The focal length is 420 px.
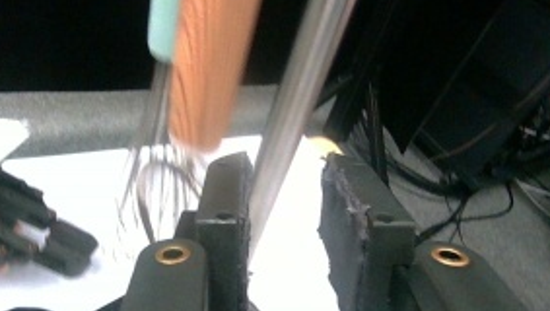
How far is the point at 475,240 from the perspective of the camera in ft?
5.128

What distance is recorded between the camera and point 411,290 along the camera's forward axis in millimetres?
69

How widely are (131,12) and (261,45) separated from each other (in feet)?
1.698

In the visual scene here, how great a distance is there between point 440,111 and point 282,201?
128.0cm

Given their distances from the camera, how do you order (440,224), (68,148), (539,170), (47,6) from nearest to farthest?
1. (47,6)
2. (68,148)
3. (440,224)
4. (539,170)

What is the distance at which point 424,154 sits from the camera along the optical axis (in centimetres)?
178.3

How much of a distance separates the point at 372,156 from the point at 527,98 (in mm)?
498

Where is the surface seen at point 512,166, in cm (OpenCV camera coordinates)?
(94.6, 4.5, 176.0)

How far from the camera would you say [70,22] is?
3.730ft

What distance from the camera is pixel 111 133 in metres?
1.309

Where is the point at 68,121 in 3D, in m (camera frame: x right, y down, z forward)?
(-0.652, -0.108, 1.294)

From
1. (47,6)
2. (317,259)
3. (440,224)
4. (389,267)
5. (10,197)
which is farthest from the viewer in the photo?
(440,224)

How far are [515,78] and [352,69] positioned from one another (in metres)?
0.516

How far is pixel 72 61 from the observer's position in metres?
1.222

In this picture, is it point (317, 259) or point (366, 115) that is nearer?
point (317, 259)

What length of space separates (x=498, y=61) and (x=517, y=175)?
2.249 ft

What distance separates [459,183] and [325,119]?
1.928 ft

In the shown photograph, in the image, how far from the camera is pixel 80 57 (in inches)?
48.30

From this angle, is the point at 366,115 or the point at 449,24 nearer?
the point at 449,24

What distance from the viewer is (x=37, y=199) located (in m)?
0.337

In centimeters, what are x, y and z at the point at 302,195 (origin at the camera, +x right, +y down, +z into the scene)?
(3.3, 5.1, 54.0)

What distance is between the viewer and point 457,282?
0.217 ft

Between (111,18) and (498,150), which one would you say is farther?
(498,150)
